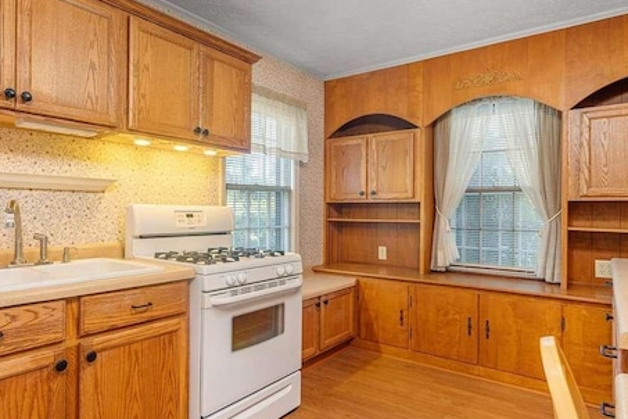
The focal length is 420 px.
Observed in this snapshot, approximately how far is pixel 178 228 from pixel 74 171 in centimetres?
66

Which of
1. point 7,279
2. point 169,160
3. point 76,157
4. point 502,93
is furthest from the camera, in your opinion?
point 502,93

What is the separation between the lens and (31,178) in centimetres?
194

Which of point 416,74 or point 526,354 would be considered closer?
point 526,354

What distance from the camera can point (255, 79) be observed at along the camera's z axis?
3322 millimetres

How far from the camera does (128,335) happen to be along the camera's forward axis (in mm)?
1724

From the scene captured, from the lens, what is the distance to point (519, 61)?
10.5 ft

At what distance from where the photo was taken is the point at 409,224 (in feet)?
13.0

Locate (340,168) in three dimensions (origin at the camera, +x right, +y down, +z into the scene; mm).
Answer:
(236, -392, 4039)

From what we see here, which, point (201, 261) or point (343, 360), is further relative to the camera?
point (343, 360)

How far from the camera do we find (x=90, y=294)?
158cm

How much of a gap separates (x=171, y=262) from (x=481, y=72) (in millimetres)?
2697

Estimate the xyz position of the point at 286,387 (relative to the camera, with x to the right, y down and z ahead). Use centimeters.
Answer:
(-17, 104, 249)

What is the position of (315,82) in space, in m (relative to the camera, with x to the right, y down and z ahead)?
(0.00, -1.22, 4.05)

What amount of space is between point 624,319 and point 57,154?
2.38m

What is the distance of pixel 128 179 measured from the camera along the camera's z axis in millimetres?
2431

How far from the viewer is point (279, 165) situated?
3664 millimetres

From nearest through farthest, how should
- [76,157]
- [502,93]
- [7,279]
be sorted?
[7,279] < [76,157] < [502,93]

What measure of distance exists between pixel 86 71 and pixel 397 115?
259 cm

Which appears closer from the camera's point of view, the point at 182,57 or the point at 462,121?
the point at 182,57

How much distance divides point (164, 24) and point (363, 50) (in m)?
1.77

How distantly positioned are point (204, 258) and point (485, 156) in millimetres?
2529

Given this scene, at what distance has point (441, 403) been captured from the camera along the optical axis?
2751 millimetres
